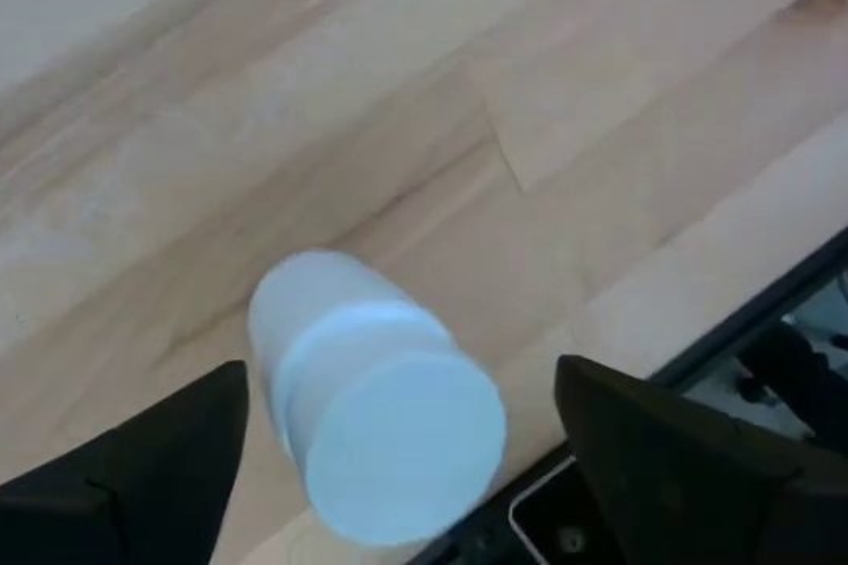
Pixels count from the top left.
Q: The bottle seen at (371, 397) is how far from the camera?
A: approx. 80 millimeters
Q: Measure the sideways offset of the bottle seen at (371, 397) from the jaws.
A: left by 7 millimeters
